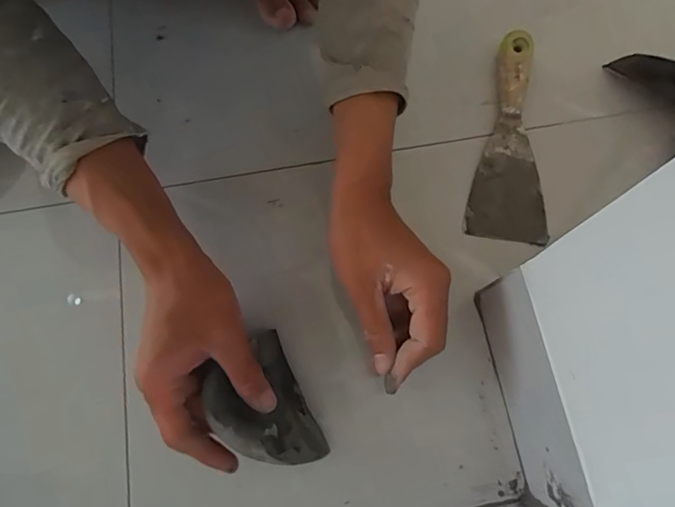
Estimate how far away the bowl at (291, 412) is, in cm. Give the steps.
Opposite edges: (251, 333), (311, 462)
True span parallel to the image plane ≈ 10.3 cm
Apparent span = √((311 − 251)² + (462 − 333)²) = 142 px
Focal length ≈ 460 px
Depth = focal length × true span ÷ apparent span = 460 × 10.3 ÷ 142 = 33.4 cm
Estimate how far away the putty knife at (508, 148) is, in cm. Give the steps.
Opposite edges: (512, 30), (530, 244)
True span parallel to the image plane ≈ 19.5 cm
Apparent span = √((530 − 512)² + (244 − 30)²) = 215 px
Depth = focal length × true span ÷ apparent span = 460 × 19.5 ÷ 215 = 41.7 cm
